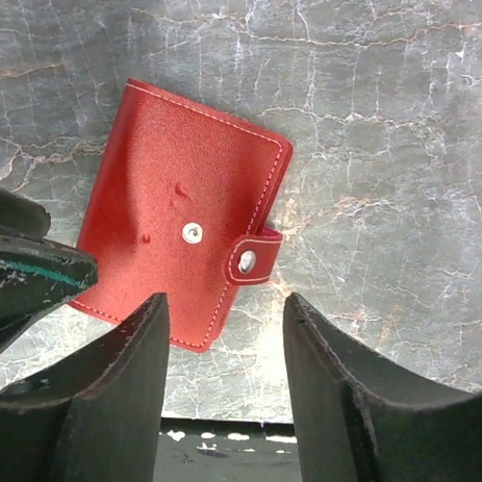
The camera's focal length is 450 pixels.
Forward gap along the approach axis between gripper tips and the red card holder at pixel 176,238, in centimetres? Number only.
4.7

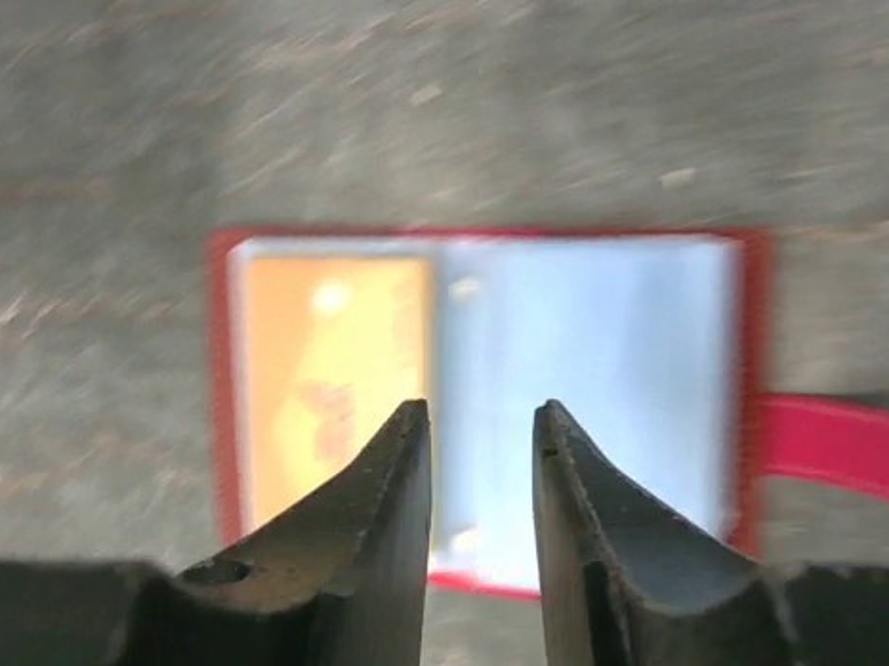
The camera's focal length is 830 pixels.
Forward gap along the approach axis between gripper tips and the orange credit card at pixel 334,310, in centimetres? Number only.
6.7

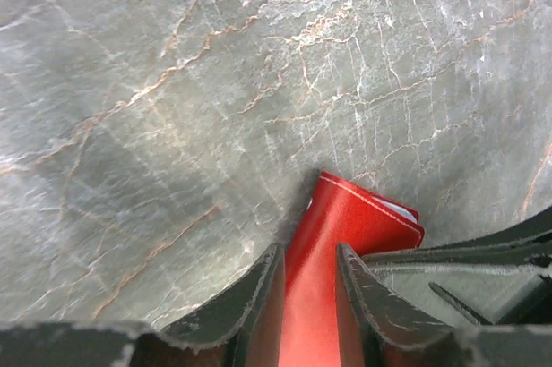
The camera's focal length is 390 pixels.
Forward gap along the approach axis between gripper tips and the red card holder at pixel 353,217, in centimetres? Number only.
2.5

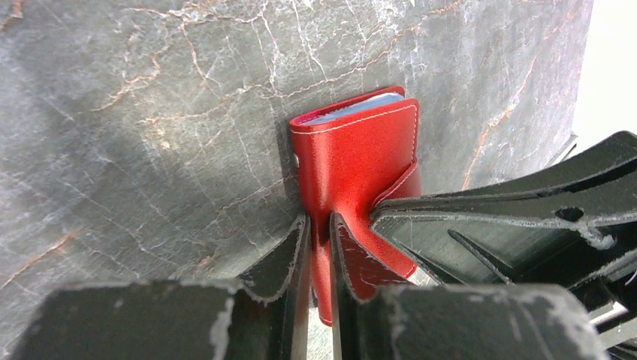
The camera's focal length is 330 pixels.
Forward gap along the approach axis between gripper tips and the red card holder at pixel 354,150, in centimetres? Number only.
2.0

